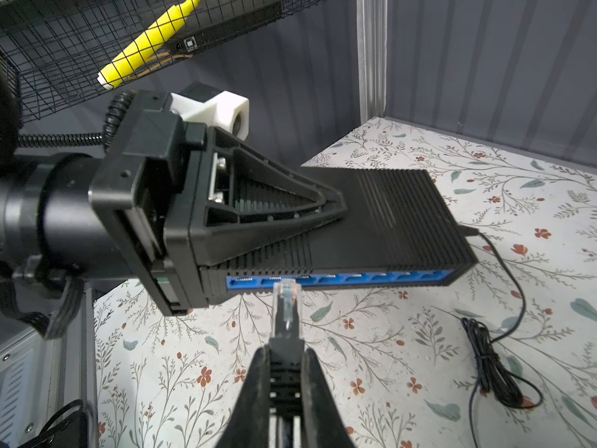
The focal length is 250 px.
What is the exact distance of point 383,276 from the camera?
0.139 metres

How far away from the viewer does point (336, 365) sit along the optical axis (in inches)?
11.15

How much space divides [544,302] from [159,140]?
0.384m

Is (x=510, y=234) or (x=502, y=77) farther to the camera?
(x=502, y=77)

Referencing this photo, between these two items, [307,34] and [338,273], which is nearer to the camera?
[338,273]

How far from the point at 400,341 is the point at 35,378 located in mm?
502

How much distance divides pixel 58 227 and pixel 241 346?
10.50 inches

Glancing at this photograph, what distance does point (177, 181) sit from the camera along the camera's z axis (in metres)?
0.099

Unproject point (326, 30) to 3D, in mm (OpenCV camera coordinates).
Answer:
(55, -368, 505)

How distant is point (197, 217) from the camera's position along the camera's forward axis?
3.71 inches

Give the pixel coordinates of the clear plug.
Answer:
[286, 302]

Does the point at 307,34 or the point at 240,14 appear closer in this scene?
the point at 240,14

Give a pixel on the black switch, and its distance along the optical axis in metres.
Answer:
(387,217), 0.143 metres

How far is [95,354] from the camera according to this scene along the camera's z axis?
1.160 feet

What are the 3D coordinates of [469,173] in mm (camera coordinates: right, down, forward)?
(287, -80, 435)

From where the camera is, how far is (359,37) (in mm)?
557

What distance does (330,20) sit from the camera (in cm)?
50.1

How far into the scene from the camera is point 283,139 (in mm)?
555

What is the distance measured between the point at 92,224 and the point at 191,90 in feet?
0.387
